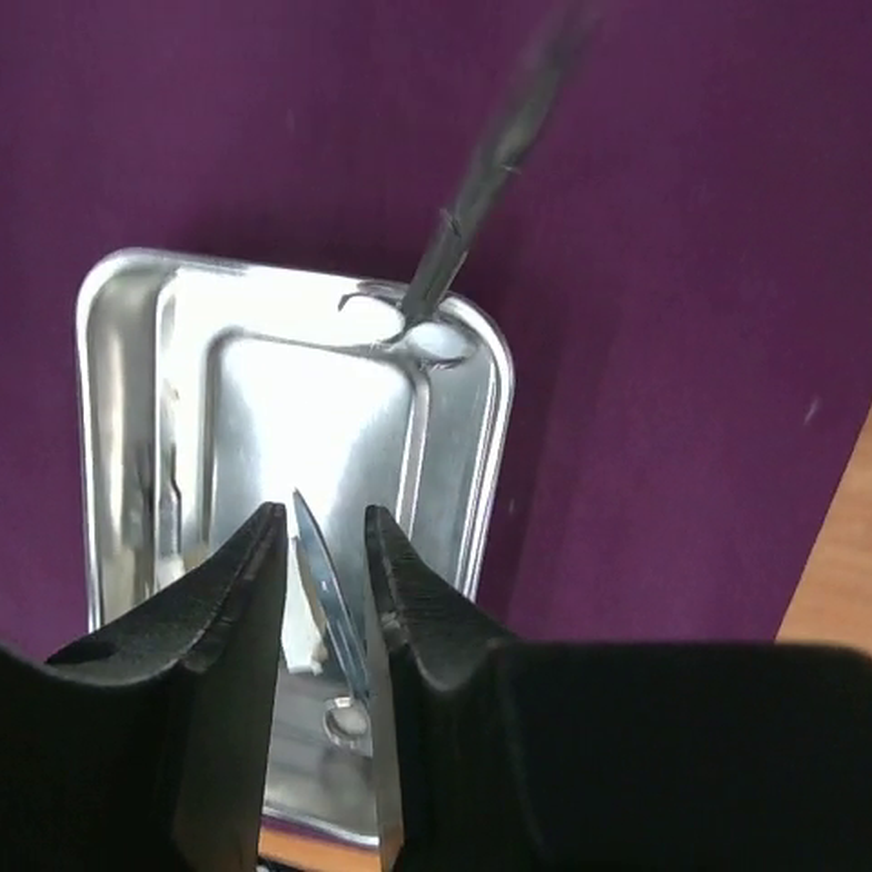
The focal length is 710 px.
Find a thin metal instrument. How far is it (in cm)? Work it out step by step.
Position in the image: (498, 155)
Edge pixels: (472, 153), (512, 176)
Apparent size = sqrt((512 - 472)^2 + (176 - 153)^2) = 46 px
Real size ≈ 1.6 cm
Depth = focal length * real size / apparent size = 710 * 1.6 / 46 = 24.7 cm
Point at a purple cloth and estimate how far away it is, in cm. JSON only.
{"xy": [700, 262], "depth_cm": 24.0}
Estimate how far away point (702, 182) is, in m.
0.232
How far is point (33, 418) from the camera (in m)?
0.331
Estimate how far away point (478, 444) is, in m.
0.278
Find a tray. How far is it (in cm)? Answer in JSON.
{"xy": [244, 382], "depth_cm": 29.8}
